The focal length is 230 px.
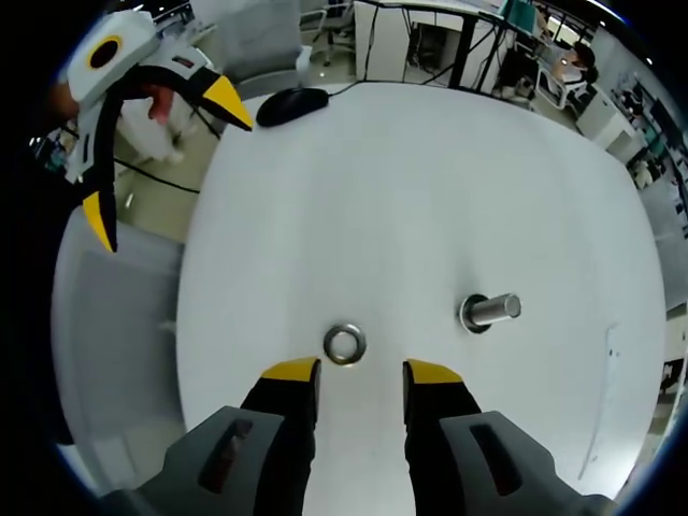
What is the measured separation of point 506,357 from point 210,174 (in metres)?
0.407

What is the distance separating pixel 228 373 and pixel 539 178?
1.482ft

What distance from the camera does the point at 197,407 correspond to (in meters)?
0.162

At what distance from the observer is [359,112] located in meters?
0.267

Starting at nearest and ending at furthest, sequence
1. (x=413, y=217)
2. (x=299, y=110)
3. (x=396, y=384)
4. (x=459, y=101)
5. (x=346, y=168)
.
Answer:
(x=396, y=384)
(x=413, y=217)
(x=346, y=168)
(x=299, y=110)
(x=459, y=101)

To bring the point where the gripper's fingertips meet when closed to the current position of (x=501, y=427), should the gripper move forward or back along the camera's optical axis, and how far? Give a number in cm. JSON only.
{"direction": "back", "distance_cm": 8.3}

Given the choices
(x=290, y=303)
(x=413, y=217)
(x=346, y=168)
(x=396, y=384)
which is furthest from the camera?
(x=346, y=168)

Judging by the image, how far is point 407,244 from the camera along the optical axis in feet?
0.678

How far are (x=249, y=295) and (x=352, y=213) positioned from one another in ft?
0.411

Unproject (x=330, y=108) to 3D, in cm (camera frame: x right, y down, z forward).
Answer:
(-3.1, -22.3, 27.3)

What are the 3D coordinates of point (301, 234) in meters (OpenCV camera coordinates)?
(-0.048, -0.027, 0.214)

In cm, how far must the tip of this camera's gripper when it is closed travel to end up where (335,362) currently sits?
5.7

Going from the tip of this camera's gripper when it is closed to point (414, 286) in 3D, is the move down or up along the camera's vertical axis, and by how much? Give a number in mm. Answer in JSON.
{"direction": "up", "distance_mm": 41}

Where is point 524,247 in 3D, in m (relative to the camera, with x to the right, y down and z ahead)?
(0.191, -0.017, 0.201)

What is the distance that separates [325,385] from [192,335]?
5.75 inches

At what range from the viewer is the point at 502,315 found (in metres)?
0.127

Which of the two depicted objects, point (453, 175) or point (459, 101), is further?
point (459, 101)

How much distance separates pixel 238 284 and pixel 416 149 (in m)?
0.247

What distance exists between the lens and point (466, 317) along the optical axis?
17.4cm

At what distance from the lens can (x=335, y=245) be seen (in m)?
0.209

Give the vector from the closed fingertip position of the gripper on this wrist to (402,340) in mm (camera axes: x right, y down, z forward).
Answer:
(38, 3, 56)

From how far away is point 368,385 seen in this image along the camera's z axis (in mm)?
171

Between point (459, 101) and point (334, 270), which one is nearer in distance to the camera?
point (334, 270)

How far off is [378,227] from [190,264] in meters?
0.209

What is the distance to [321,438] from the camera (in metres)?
0.156

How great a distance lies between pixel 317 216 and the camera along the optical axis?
0.718ft

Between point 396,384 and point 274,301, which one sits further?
point 274,301
